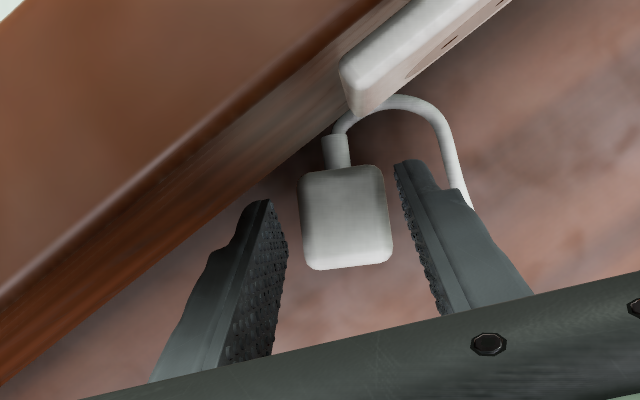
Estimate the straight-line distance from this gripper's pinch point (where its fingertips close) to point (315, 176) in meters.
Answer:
0.017

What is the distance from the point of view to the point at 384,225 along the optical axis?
189mm

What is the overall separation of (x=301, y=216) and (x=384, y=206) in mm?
33

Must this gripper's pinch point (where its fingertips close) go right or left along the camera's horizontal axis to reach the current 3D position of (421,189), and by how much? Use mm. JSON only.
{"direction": "right", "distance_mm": 24}

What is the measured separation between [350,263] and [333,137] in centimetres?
5.1

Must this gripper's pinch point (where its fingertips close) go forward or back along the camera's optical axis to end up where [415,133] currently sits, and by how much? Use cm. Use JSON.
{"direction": "forward", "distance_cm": 4.0}

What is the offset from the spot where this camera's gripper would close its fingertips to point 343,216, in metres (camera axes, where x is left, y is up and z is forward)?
(-0.002, -0.003, 0.004)

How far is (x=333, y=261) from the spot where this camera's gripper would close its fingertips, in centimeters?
2.1

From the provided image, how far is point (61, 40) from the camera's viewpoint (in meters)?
0.087

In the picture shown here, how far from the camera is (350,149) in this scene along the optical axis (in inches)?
8.99

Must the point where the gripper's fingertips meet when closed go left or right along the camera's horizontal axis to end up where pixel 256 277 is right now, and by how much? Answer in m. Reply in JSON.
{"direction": "left", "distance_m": 0.026}

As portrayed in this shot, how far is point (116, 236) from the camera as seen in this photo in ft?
0.355

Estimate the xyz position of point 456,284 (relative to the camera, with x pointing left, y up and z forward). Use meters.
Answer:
(-0.028, -0.017, 0.099)

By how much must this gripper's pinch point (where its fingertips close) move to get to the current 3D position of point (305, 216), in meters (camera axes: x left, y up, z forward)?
(0.013, -0.003, 0.006)

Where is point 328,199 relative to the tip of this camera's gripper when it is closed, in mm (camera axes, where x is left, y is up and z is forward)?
(4, 4, 5)

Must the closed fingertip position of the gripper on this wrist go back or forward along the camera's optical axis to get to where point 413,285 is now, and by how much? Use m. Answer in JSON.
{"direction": "forward", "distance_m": 0.047}

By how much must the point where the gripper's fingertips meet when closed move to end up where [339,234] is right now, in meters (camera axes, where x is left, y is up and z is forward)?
(0.000, -0.010, 0.003)

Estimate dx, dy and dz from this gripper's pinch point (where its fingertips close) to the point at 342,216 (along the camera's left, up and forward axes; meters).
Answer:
(-0.001, -0.003, 0.004)

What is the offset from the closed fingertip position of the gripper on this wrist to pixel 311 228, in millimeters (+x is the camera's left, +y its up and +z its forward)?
(11, -8, 5)

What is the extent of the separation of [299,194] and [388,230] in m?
0.038
